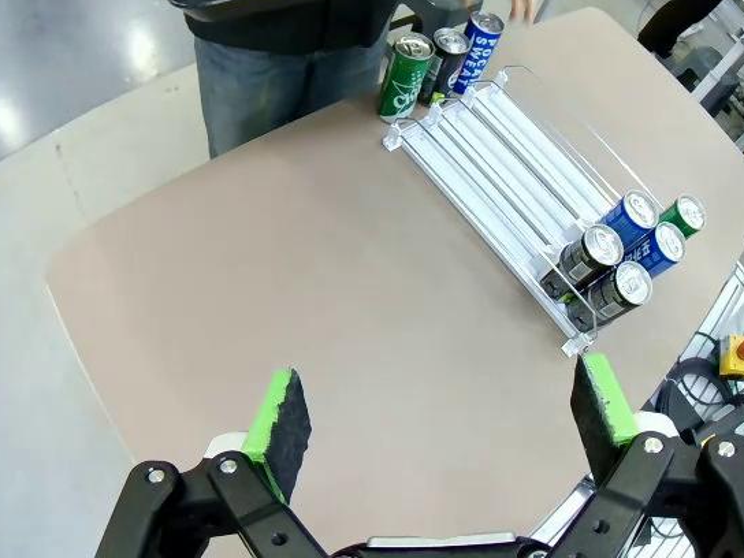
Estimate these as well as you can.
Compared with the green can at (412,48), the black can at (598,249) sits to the right in the photo.
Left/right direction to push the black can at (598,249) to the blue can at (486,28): left.
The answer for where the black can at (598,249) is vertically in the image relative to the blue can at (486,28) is down.
